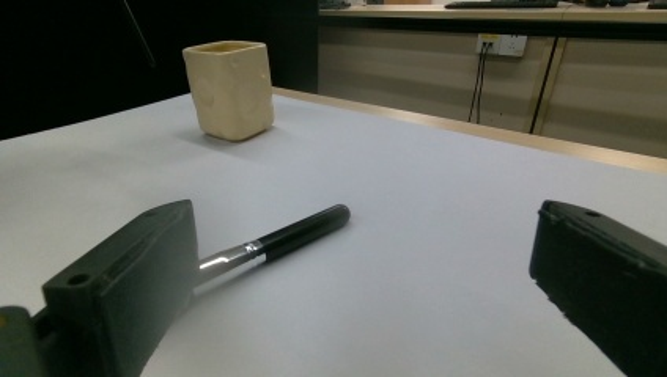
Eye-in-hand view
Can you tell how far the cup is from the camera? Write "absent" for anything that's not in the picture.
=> 39.4 cm
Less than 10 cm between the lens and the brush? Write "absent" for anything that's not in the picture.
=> No
